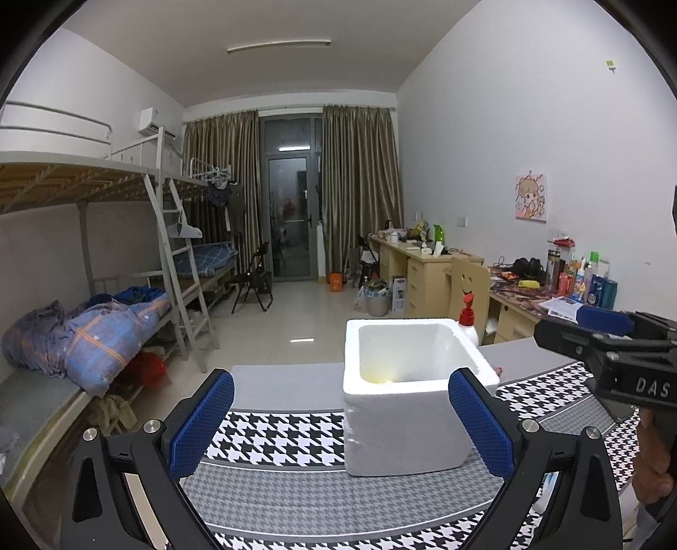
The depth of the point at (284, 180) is 3.62 m.
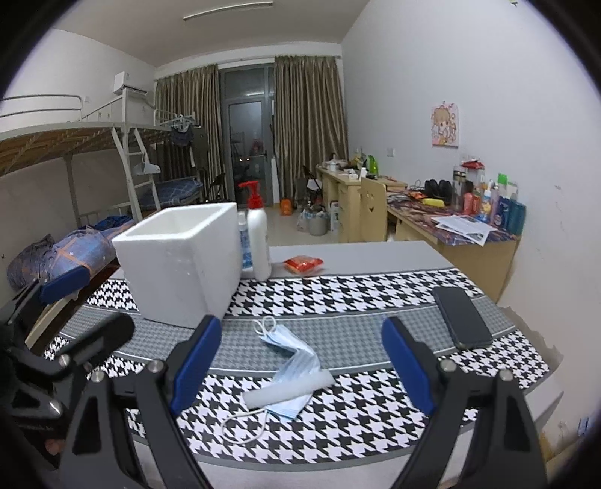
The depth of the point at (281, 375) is 0.25 m.
